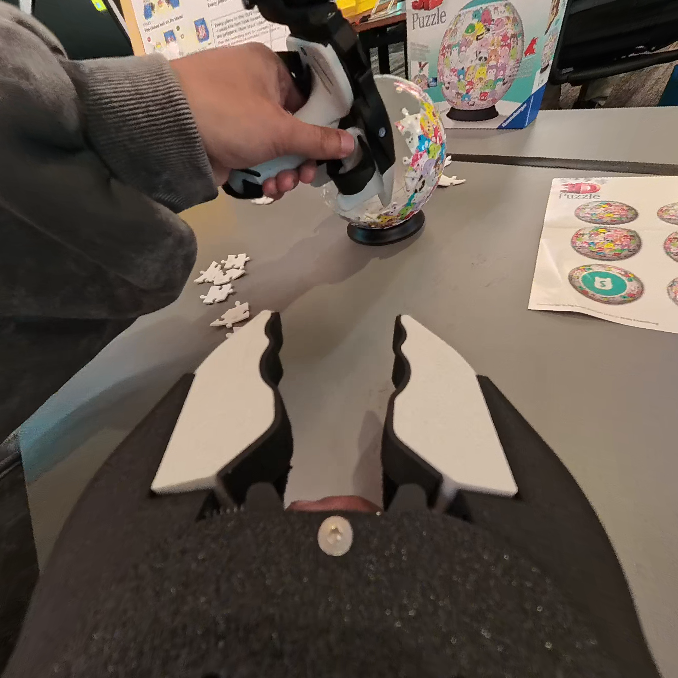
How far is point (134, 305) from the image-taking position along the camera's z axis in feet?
0.63

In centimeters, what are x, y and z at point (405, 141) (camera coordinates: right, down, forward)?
(5.4, -16.1, 23.2)

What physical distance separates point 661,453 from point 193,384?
8.77 inches

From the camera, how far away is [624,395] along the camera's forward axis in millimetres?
167

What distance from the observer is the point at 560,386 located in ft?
0.58

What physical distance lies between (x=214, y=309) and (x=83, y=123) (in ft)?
0.64

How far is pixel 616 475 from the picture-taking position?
0.474 feet

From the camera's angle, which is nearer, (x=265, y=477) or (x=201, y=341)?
(x=265, y=477)

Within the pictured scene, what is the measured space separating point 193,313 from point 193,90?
0.696 ft

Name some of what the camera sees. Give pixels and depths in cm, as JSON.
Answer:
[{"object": "instruction sheet", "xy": [605, 249], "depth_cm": 23.8}, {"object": "black stand", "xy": [385, 231], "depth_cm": 31.5}, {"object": "puzzle box", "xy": [477, 55], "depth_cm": 39.2}]

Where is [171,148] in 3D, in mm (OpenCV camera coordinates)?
(-89, -101, 151)

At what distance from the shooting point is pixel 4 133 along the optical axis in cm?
11.0

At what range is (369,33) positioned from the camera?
212.5cm

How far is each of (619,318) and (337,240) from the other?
0.27 m

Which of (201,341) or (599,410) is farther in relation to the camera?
(201,341)

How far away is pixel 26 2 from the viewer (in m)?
1.45

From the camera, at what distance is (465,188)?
0.35 m

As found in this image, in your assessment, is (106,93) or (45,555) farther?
(45,555)
